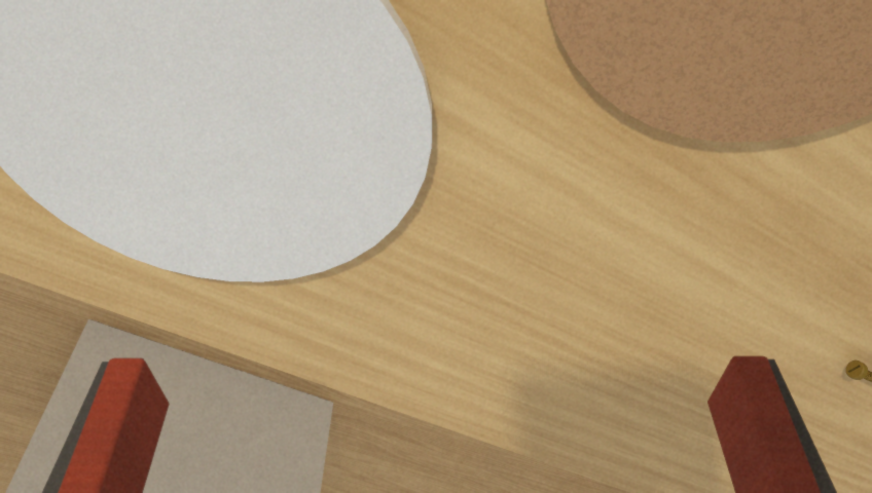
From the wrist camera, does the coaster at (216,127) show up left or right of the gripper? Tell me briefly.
Should be left.
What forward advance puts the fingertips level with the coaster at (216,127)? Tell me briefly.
Approx. 49 millimetres.
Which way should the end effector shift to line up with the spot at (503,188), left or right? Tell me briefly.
Right, as far as I can tell.
